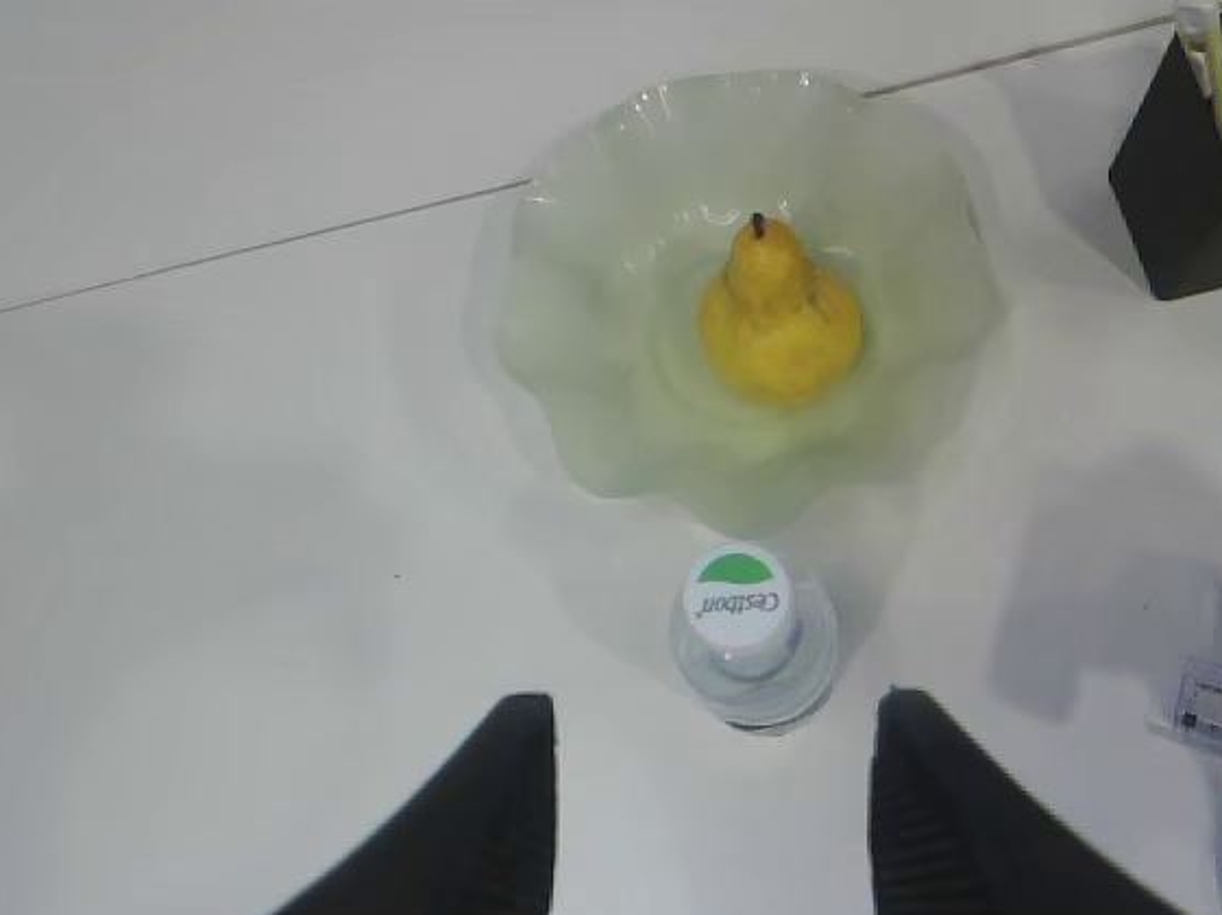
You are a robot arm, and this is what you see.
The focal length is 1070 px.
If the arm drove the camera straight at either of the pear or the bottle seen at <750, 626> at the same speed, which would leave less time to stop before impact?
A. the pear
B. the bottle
B
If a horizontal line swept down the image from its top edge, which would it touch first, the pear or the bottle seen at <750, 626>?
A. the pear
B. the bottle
A
